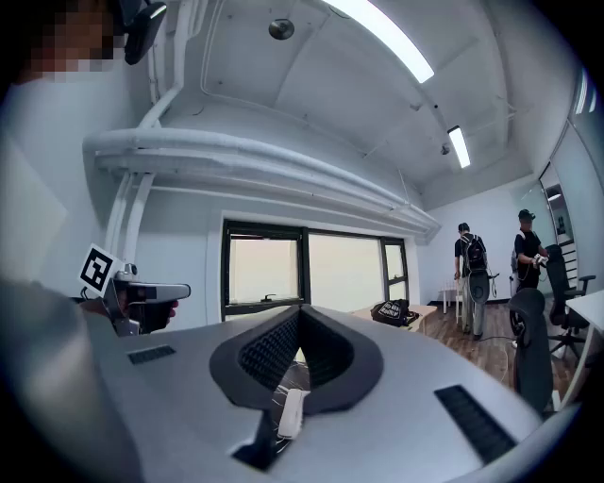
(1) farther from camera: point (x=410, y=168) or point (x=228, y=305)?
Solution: Point (x=410, y=168) is the farther one.
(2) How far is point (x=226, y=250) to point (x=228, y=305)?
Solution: ~0.55 meters
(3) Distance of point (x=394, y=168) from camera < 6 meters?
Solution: Yep
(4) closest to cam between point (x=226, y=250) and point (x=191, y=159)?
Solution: Point (x=191, y=159) is nearer the lens.
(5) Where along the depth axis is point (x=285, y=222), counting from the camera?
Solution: It's about 1.55 meters away.
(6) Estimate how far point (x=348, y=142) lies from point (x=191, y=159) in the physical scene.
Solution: I get 2.22 meters.
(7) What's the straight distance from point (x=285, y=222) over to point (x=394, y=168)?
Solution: Close to 2.78 meters.
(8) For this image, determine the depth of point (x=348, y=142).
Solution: Approximately 2.02 meters.
